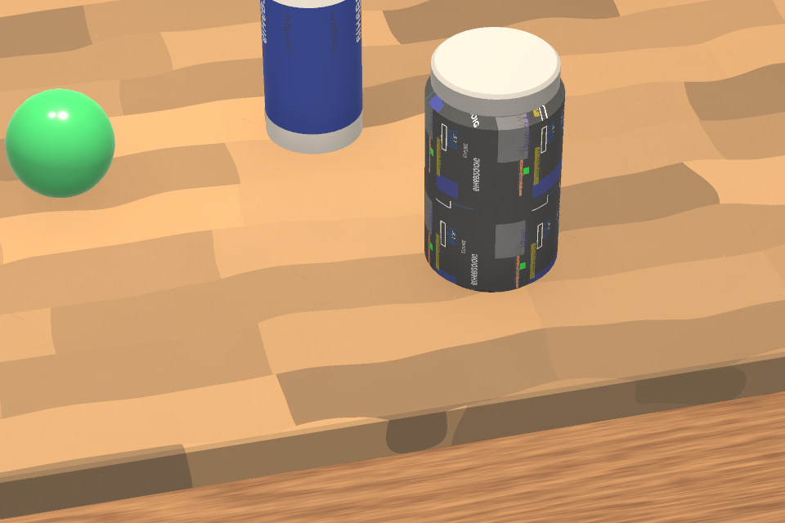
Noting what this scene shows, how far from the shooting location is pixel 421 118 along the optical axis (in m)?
1.507

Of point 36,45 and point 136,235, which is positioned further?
point 36,45

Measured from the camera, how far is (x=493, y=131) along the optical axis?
129.1cm

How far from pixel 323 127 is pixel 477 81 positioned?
0.196 metres

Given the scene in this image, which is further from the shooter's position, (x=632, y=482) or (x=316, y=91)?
(x=632, y=482)

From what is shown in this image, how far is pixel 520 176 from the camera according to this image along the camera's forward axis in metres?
1.312

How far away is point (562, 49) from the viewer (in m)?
1.570

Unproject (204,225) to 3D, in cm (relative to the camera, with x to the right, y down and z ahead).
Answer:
(-11.3, -2.1, 141.9)

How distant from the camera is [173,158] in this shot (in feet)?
4.836

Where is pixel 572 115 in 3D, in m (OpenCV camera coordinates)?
(0.115, -0.093, 1.509)

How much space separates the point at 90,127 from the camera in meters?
1.406

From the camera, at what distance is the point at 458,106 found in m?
1.293

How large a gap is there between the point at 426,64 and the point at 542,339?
0.288 m

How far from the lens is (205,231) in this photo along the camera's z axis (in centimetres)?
141.5

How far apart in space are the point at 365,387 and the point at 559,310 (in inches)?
5.08

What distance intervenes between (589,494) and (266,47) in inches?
47.44

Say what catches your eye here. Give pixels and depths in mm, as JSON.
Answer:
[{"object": "jar", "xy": [493, 158], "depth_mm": 1302}]
